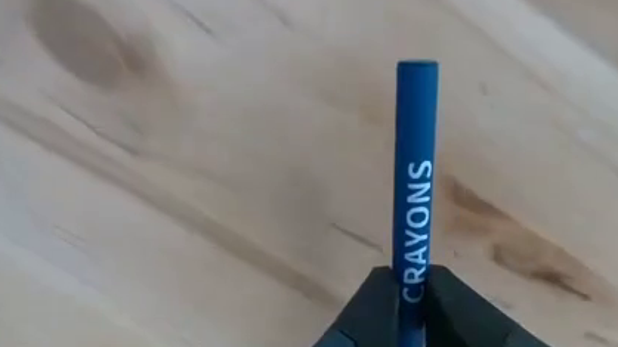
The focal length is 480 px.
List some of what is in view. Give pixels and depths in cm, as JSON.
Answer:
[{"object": "blue crayon", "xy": [414, 205], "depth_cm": 9.2}]

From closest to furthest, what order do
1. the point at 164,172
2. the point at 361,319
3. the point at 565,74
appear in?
the point at 361,319
the point at 565,74
the point at 164,172

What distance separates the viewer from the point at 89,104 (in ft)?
0.44

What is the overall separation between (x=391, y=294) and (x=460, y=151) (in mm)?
49

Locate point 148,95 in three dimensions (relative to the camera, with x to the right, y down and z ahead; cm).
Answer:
(-4.0, -2.0, 13.0)

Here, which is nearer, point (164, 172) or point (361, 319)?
point (361, 319)

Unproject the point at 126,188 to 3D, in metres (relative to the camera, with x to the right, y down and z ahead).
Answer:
(-0.048, 0.004, 0.136)

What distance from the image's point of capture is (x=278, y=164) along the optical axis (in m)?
0.13

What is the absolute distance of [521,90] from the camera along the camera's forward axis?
115 mm

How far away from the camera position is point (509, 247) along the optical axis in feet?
0.40

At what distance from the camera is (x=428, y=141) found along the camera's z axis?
90 mm

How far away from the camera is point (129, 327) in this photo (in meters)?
0.14

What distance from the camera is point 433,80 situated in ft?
0.29

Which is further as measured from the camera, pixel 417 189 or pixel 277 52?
pixel 277 52

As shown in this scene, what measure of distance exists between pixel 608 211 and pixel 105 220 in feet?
0.45

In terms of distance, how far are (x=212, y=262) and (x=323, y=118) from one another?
0.05 m

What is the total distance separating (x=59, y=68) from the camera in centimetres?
13.2

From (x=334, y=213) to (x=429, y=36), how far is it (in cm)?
5.1
